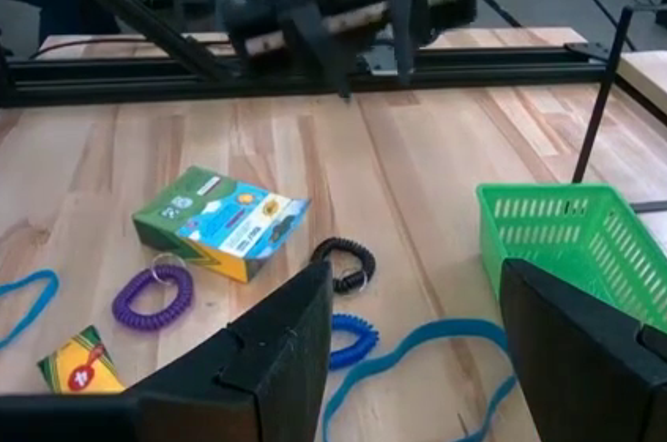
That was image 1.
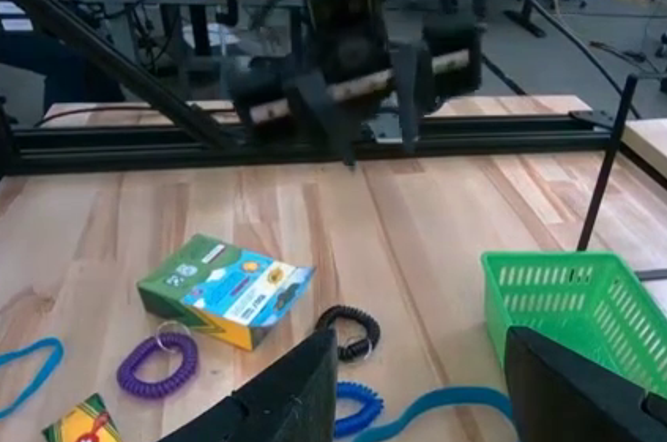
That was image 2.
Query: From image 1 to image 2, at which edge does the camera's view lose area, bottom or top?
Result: bottom
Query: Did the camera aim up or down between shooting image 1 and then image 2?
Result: up
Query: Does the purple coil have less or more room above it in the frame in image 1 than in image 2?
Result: less
